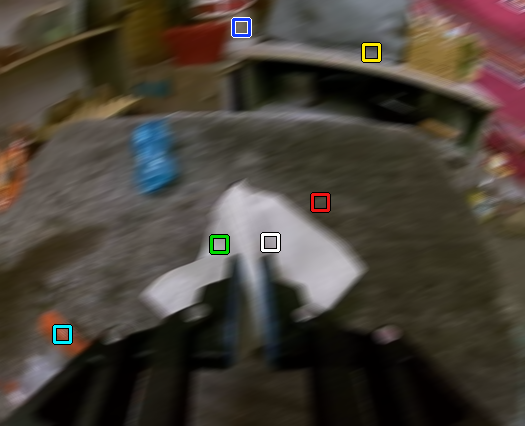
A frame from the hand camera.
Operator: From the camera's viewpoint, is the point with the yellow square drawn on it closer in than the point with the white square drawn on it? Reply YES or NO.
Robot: NO.
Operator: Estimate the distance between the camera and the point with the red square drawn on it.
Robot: 10.5 inches.
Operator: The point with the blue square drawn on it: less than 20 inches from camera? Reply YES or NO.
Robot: NO.
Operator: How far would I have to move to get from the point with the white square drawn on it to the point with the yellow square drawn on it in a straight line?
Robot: 28.9 inches.
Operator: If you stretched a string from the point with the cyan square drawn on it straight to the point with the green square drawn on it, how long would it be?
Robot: 5.5 inches.
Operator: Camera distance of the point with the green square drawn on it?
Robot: 5.6 inches.
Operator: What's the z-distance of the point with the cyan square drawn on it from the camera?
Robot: 5.3 inches.
